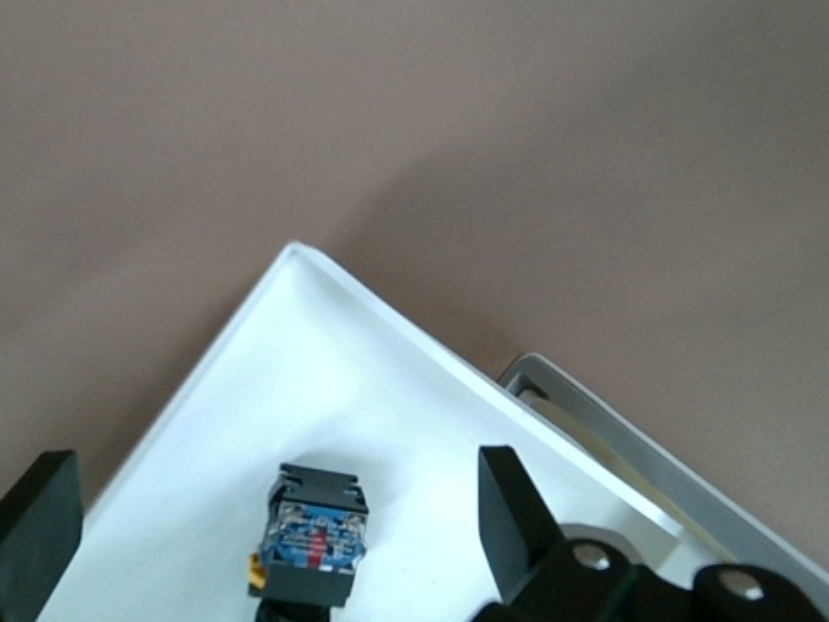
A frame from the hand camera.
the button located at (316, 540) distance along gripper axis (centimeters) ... 7.9
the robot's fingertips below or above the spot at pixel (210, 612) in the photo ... above
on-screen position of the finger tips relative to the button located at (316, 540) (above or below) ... above
